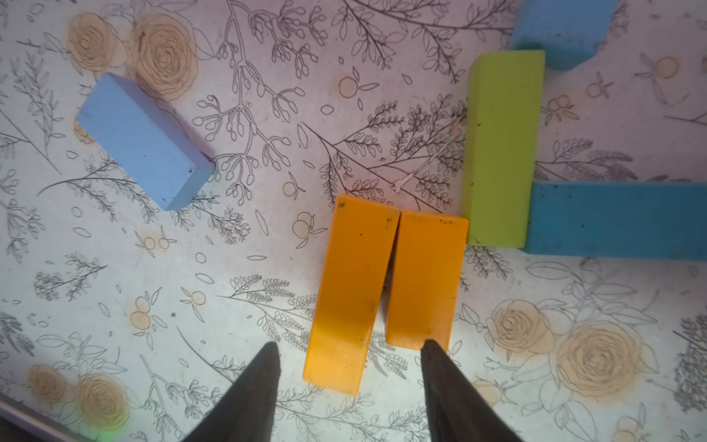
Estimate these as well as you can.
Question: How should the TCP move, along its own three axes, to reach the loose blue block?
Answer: Left: 4.0 in / up: 2.6 in / forward: 2.3 in.

